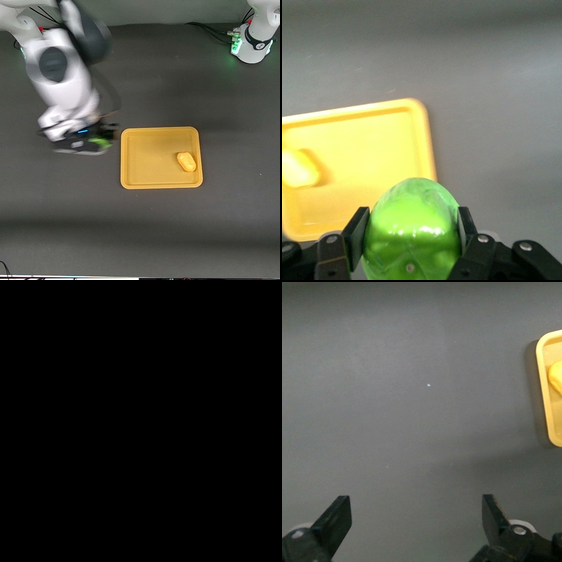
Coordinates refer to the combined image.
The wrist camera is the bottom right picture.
Input: What's the distance between the spot at pixel (522,420) and the tray at (546,398), in cm? Write numbers in words.
Output: seven centimetres
Input: How much further away from here is the spot at pixel (410,531) than the tray at (546,398), in cm? Write numbers in words.
Output: ten centimetres
Input: Please determine how far apart the spot at pixel (552,324) and the spot at pixel (321,520) are. (Unit: cm) Write numbers in words.
Output: fifty-nine centimetres
Input: How far is the spot at pixel (315,392) from me, looking through this camera, in cm? Write numbers in words.
Output: fifty-five centimetres
